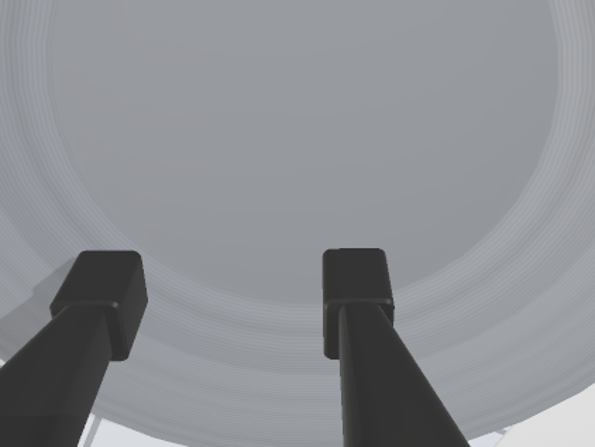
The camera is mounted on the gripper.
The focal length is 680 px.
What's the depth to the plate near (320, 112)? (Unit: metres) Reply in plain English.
0.175 m or so.

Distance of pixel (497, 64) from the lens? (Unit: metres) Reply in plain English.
Approximately 0.165 m.

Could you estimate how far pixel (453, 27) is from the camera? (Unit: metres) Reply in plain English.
Close to 0.161 m.

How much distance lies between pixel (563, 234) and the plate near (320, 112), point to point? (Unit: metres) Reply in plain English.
My estimate is 0.075 m.

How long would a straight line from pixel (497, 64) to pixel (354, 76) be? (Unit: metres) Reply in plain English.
Around 0.035 m, point to point.

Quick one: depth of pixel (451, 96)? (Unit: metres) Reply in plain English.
Its depth is about 0.170 m.

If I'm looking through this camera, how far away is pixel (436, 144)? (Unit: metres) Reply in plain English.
About 0.178 m from the camera.

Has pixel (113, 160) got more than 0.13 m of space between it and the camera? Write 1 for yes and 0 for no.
1

